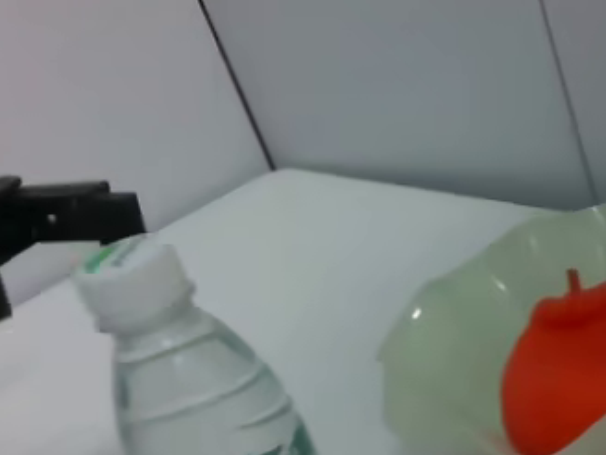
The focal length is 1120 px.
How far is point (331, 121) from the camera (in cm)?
93.9
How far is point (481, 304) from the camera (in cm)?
56.3
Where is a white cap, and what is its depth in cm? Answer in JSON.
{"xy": [132, 278], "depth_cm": 34.9}
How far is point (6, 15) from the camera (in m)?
0.88
